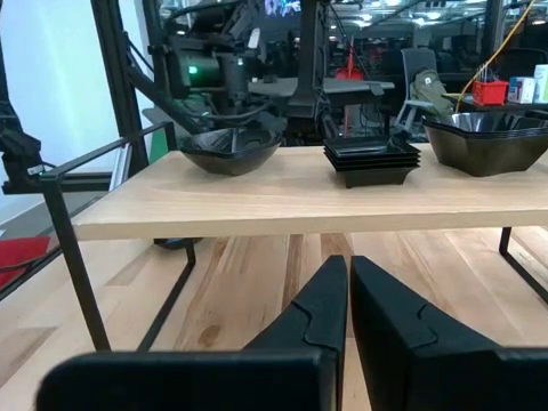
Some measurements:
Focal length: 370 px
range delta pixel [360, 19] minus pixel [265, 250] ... 279.3 cm.
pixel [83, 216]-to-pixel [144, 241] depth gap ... 31.3 cm.
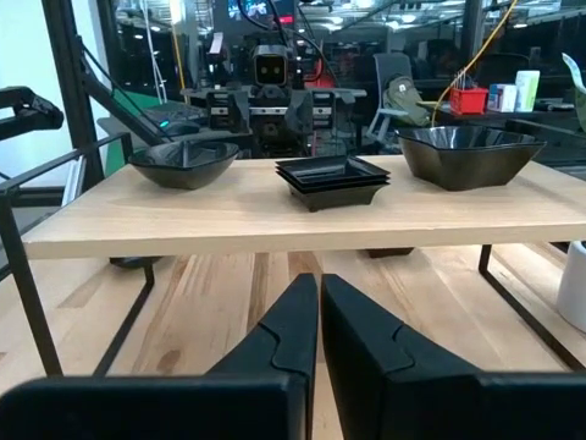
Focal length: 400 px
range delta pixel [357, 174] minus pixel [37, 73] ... -236.3 cm.
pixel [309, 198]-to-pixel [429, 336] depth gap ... 11.2 cm.
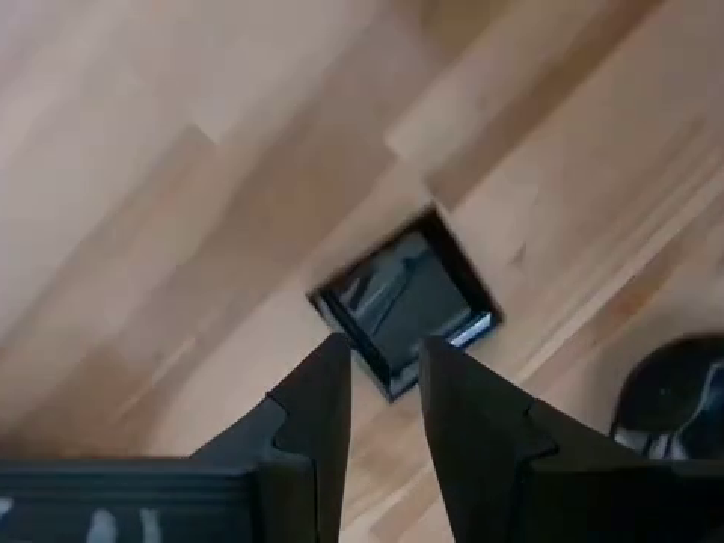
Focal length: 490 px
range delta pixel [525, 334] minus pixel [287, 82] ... 4.7 cm.
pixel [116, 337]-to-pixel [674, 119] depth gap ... 3.0 cm.
